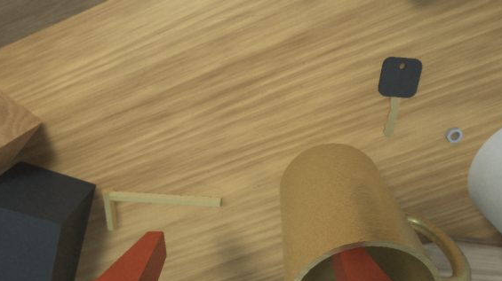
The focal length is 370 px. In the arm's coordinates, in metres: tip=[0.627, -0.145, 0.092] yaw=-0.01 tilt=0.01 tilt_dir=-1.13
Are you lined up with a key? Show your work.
Key: pixel (398, 85)
Where the gripper would land: (254, 163)
Gap right in the picture ≈ 0.093 m
Gap up in the picture ≈ 0.058 m
Picture right, in the arm's axes = (cos(yaw), sin(yaw)) = (cos(-0.01), sin(-0.01)) = (1.000, -0.010)
Picture up, in the arm's axes = (-sin(yaw), cos(yaw)) = (0.010, 1.000)
Move = gap right * picture right + gap up * picture up = 0.093 * (1.000, -0.010) + 0.058 * (0.010, 1.000) = (0.094, 0.057) m
Target = tip + move = (0.627, -0.145) + (0.094, 0.057) = (0.721, -0.088) m
Distance to move = sqrt(0.094^2 + 0.057^2) = 0.110 m
Lined up (within 0.02 m)? 0.110 >= 0.02, so no
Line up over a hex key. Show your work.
Hex key: pixel (149, 199)
Where the gripper would land: (254, 163)
Gap right in the picture ≈ -0.075 m
Gap up in the picture ≈ -0.025 m
Picture right, in the arm's axes = (cos(yaw), sin(yaw)) = (cos(-0.01), sin(-0.01)) = (1.000, -0.010)
Picture up, in the arm's axes = (-sin(yaw), cos(yaw)) = (0.010, 1.000)
Move = gap right * picture right + gap up * picture up = -0.075 * (1.000, -0.010) + (-0.025) * (0.010, 1.000) = (-0.075, -0.024) m
Target = tip + move = (0.627, -0.145) + (-0.075, -0.024) = (0.552, -0.169) m
Distance to move = sqrt((-0.075)^2 + (-0.024)^2) = 0.079 m
Lined up before moving (within 0.02 m)? 0.079 >= 0.02, so no
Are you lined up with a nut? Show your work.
Nut: pixel (456, 136)
Where the gripper would land: (254, 163)
Gap right in the picture ≈ 0.139 m
Gap up in the picture ≈ 0.021 m
Picture right, in the arm's axes = (cos(yaw), sin(yaw)) = (cos(-0.01), sin(-0.01)) = (1.000, -0.010)
Picture up, in the arm's axes = (-sin(yaw), cos(yaw)) = (0.010, 1.000)
Move = gap right * picture right + gap up * picture up = 0.139 * (1.000, -0.010) + 0.021 * (0.010, 1.000) = (0.139, 0.020) m
Target = tip + move = (0.627, -0.145) + (0.139, 0.020) = (0.766, -0.125) m
Distance to move = sqrt(0.139^2 + 0.020^2) = 0.140 m
Lined up (within 0.02 m)? 0.140 >= 0.02, so no
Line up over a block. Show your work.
Block: pixel (38, 239)
Where the gripper would land: (254, 163)
Gap right in the picture ≈ -0.130 m
Gap up in the picture ≈ -0.027 m
Picture right, in the arm's axes = (cos(yaw), sin(yaw)) = (cos(-0.01), sin(-0.01)) = (1.000, -0.010)
Picture up, in the arm's axes = (-sin(yaw), cos(yaw)) = (0.010, 1.000)
Move = gap right * picture right + gap up * picture up = -0.130 * (1.000, -0.010) + (-0.027) * (0.010, 1.000) = (-0.130, -0.026) m
Target = tip + move = (0.627, -0.145) + (-0.130, -0.026) = (0.497, -0.171) m
Distance to move = sqrt((-0.130)^2 + (-0.026)^2) = 0.133 m
Lined up before moving (within 0.02 m)? 0.133 >= 0.02, so no
